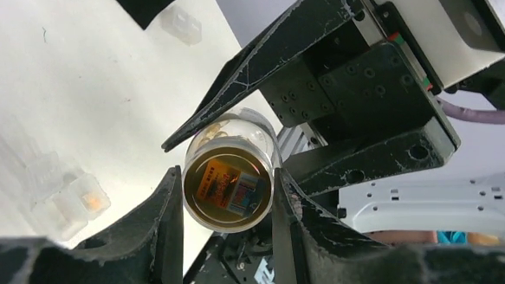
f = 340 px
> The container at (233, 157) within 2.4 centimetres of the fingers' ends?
yes
